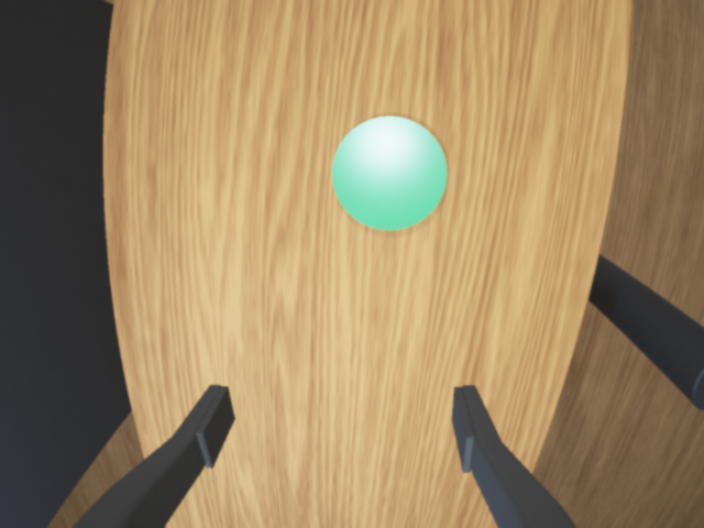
Prompt: The coaster located at (389, 173) closer than 50 centimeters to the lens?
Response: Yes.

Prompt: camera to the surface at (155, 252) distance pls
Response: 42.6 centimeters.

Prompt: Which object lies further away from the lens, the surface at (427, 29) or the surface at (215, 184)?
Response: The surface at (215, 184).

Prompt: Figure out the depth difference between the surface at (146, 243) and the closer surface at (602, 117)
Response: 7.0 centimeters.

Prompt: Tell me the distance from the camera to the surface at (690, 477).
Response: 149.3 centimeters.

